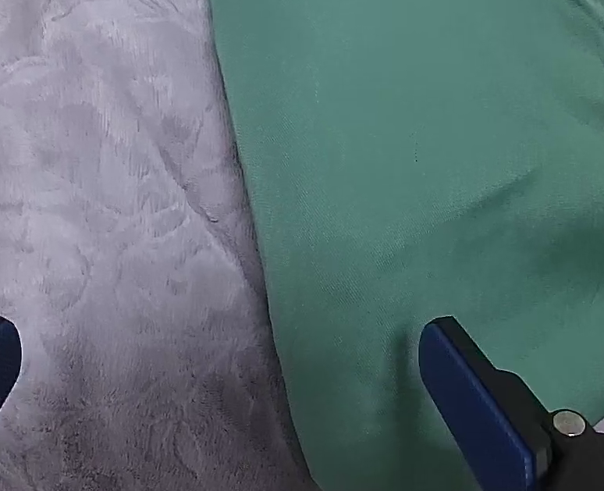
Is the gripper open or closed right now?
The gripper is open, with its two fingers spread wide apart.
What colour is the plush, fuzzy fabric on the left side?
The plush fabric on the left is grey.
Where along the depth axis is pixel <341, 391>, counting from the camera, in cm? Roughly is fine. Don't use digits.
thirteen centimetres
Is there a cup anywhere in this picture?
No, there is no cup in view.
